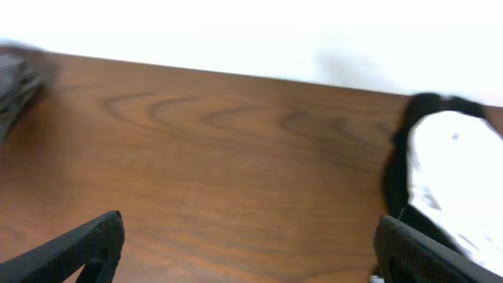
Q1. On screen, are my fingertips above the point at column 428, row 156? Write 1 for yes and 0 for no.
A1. 0

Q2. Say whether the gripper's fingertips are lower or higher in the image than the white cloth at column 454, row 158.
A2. lower

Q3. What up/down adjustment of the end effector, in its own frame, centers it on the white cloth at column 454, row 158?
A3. 11.1 centimeters down

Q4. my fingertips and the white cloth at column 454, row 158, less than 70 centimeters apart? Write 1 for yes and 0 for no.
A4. 1

